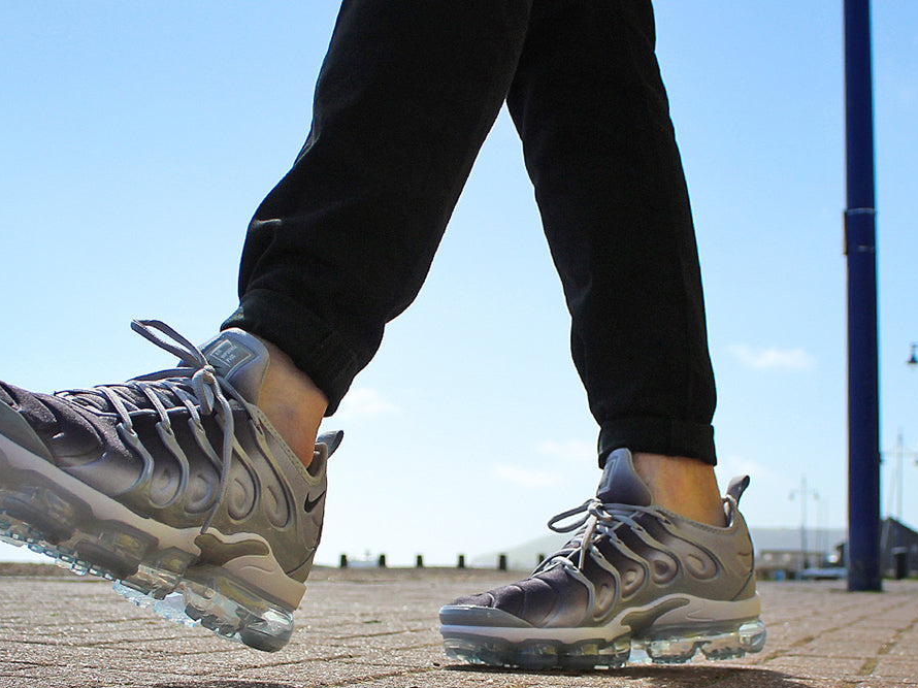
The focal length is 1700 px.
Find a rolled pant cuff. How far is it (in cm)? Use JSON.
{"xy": [299, 340], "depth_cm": 120.3}
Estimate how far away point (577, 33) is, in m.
1.536
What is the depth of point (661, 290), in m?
1.510
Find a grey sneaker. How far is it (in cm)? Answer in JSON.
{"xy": [138, 480], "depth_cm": 111.3}
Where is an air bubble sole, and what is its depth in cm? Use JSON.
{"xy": [79, 529], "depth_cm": 109.6}
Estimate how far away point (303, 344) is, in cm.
120.4
